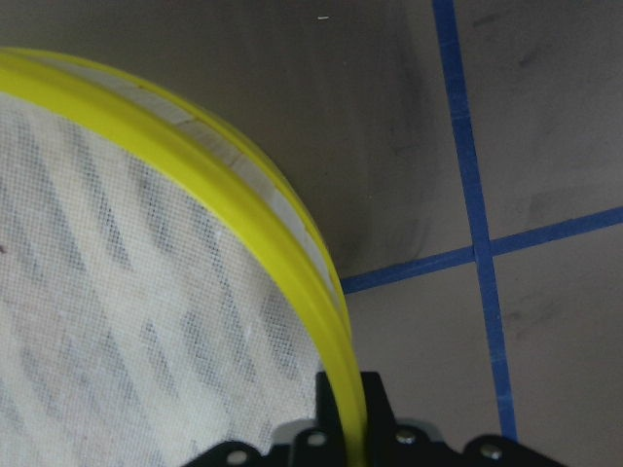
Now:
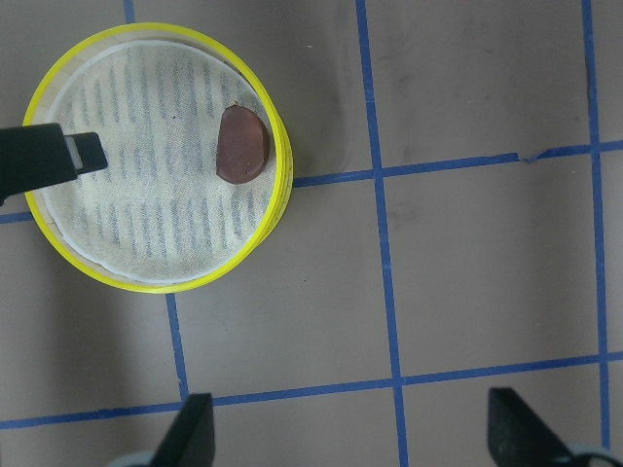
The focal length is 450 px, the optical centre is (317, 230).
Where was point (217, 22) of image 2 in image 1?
out of view
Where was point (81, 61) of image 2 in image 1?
out of view
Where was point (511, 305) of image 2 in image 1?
out of view
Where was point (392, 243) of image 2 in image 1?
[514, 362]
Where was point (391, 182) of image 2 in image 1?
[509, 262]
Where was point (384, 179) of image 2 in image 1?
[496, 259]
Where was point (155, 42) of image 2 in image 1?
out of view
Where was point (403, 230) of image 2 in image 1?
[532, 338]
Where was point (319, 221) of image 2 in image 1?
[382, 346]
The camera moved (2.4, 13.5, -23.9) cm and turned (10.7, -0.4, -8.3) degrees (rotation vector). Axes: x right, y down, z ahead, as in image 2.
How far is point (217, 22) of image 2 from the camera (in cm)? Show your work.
Match in image 1: out of view, so can't triangulate
Depth: about 47.0 cm
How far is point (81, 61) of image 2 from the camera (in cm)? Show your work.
Match in image 1: out of view, so can't triangulate
Depth: about 36.8 cm
